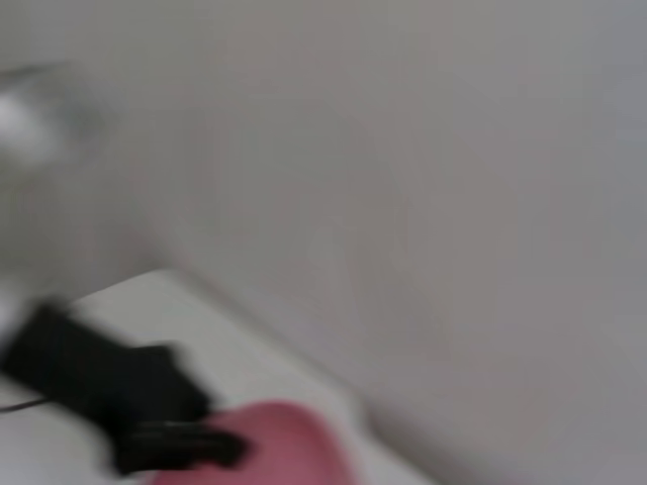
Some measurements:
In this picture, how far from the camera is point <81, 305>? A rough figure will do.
0.77 m

